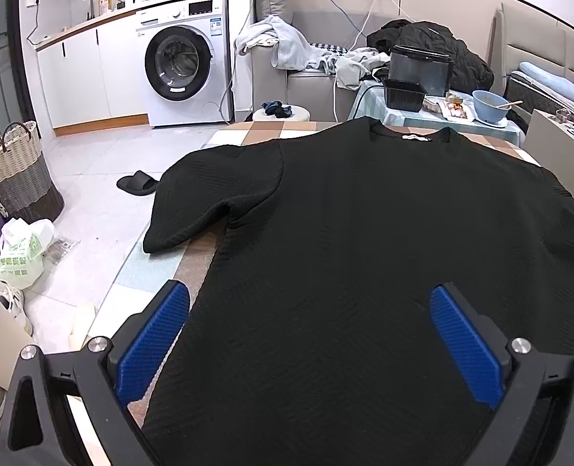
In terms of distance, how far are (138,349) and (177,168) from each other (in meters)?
0.499

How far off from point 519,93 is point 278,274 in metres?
2.797

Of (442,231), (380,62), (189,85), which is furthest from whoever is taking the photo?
(189,85)

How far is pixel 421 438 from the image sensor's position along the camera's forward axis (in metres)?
0.176

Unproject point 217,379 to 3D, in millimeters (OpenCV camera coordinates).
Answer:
(-61, 128, 226)

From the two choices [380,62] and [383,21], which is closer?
[380,62]

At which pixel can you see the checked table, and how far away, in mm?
(266, 134), 631 mm

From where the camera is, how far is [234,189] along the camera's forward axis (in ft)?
1.469

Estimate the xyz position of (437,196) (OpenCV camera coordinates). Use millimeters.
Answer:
(246, -55, 427)

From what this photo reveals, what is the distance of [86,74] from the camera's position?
194.0 cm

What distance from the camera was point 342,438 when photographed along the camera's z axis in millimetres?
186

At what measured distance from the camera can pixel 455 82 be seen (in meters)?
1.343

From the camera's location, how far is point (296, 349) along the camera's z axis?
252mm

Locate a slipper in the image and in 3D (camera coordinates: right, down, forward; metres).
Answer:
[137,183], at (-0.803, -0.246, 1.396)

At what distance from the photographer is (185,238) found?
36.5cm

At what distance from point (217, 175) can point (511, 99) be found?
9.213 feet

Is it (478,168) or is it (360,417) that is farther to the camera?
(478,168)

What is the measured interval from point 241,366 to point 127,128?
256.7 centimetres

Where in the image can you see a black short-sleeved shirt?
(388,234)

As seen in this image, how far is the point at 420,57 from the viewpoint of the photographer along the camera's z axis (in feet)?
3.413

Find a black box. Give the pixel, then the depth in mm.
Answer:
[418,68], 1072 mm
